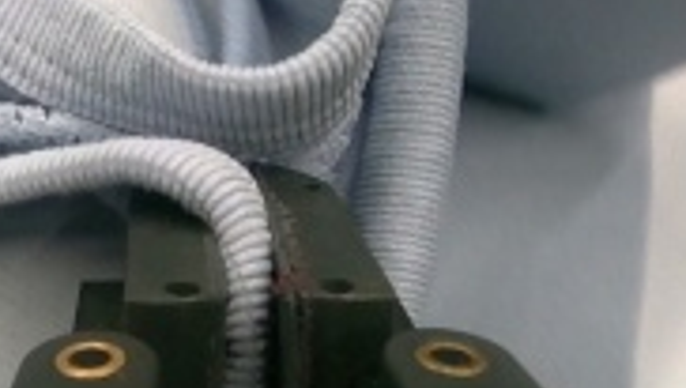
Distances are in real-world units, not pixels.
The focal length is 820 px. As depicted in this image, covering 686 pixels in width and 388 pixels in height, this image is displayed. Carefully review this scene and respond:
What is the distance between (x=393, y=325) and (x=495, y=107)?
0.126 metres

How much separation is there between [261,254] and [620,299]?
0.093 m

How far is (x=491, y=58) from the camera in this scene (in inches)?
7.65

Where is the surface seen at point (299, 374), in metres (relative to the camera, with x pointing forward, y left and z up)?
(0.085, 0.005, -0.019)

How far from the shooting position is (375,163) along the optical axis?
4.77 inches

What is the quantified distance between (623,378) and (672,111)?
0.077 m

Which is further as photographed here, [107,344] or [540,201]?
[540,201]

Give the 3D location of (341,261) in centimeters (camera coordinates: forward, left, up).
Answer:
(9.2, 0.1, -0.8)

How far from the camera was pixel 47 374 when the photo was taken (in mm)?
70

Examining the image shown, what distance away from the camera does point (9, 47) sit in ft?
0.350

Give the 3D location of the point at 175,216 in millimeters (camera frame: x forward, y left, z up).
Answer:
(100, 21, -3)

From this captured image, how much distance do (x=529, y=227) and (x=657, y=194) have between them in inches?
1.15

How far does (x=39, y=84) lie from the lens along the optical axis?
108mm

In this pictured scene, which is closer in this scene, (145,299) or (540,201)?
(145,299)

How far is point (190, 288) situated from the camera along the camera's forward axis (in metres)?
0.084

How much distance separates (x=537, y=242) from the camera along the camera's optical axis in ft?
0.570

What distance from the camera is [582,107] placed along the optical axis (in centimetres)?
20.5

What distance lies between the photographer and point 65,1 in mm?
109

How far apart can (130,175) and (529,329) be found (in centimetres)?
8.7
